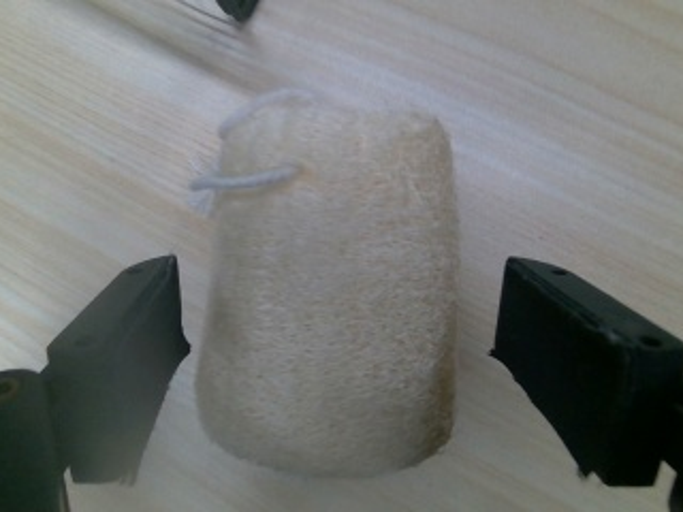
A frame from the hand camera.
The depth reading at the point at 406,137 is 9.8 cm.
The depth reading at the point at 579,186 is 15.3 cm.
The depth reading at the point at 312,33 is 14.9 cm.
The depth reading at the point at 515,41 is 14.9 cm.
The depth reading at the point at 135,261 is 15.6 cm.
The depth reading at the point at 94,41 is 14.9 cm.
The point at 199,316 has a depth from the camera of 15.8 cm.
